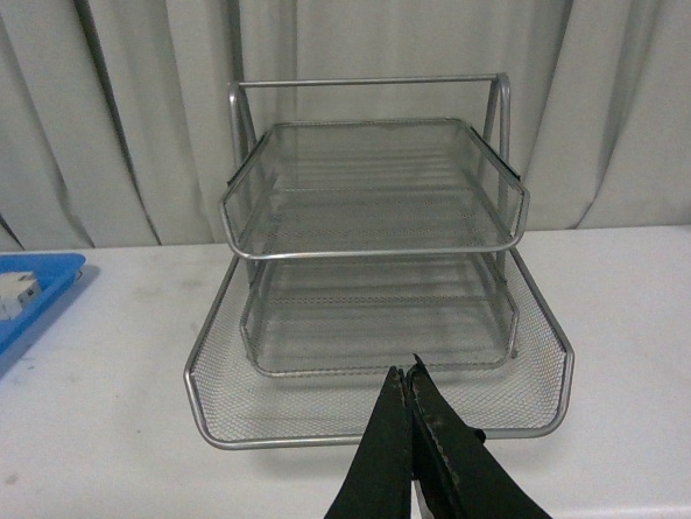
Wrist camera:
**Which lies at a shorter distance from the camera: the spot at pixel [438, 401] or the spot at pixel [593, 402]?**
The spot at pixel [438, 401].

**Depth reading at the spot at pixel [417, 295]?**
60.4 cm.

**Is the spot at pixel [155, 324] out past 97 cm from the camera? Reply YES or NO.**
NO.

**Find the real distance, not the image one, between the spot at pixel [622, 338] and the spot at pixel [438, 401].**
53.2 cm.

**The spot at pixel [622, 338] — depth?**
52.0 cm.

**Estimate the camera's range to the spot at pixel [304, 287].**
62.9 cm.

